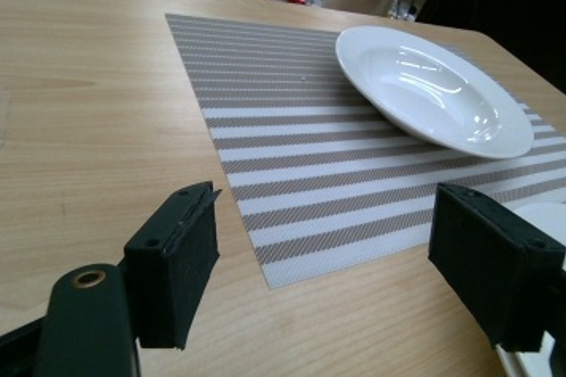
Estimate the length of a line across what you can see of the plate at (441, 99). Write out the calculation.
Physical size: about 19.9 cm
Opposite edges: (336, 49), (531, 139)
Size in pixels = sqrt((531 - 336)^2 + (139 - 49)^2) = 215 px
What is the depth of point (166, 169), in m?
0.215
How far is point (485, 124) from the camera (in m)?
0.352
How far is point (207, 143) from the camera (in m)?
0.240
